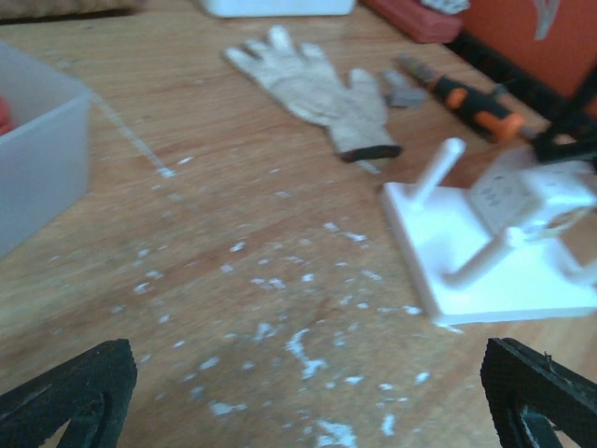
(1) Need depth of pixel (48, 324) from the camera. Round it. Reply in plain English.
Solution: The camera is separated from pixel (48, 324) by 18 cm.
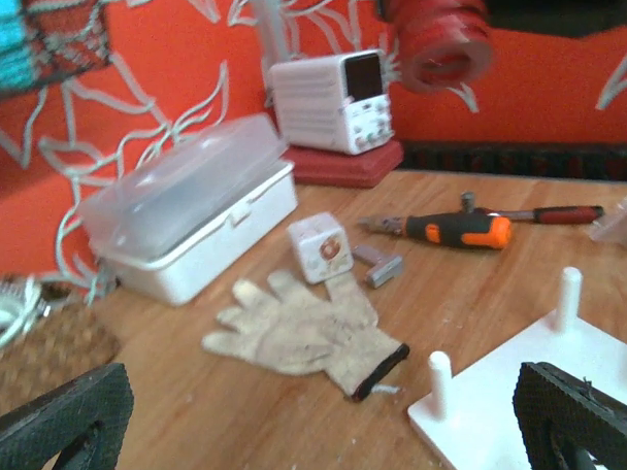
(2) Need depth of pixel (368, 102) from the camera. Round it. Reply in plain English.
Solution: The camera is separated from pixel (368, 102) by 62 cm.
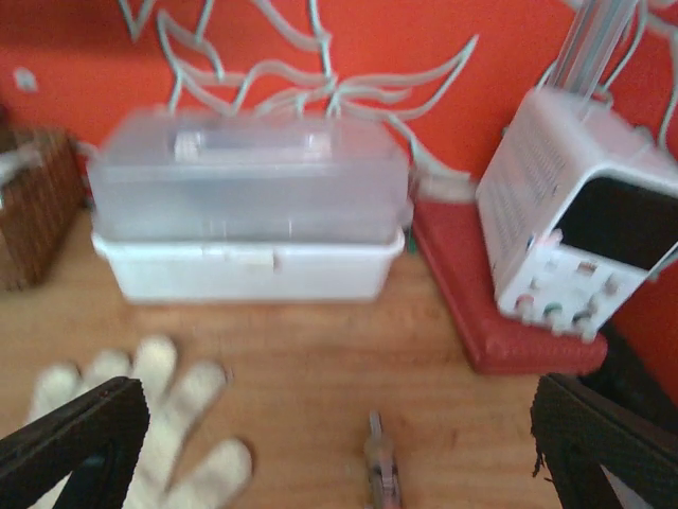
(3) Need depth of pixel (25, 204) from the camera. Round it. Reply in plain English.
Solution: The camera is separated from pixel (25, 204) by 36 cm.
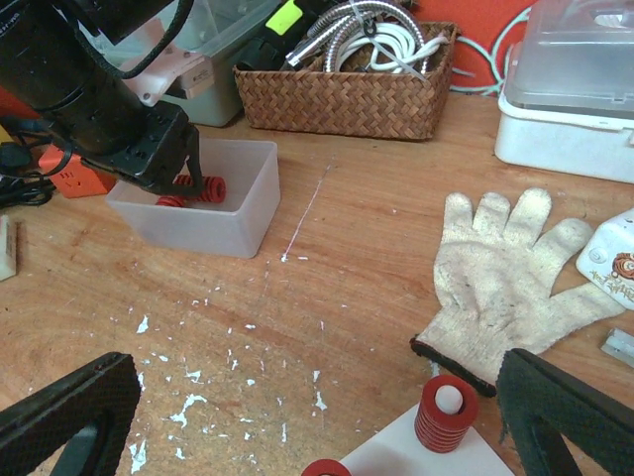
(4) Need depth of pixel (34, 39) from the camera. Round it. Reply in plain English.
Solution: The camera is separated from pixel (34, 39) by 21 cm.
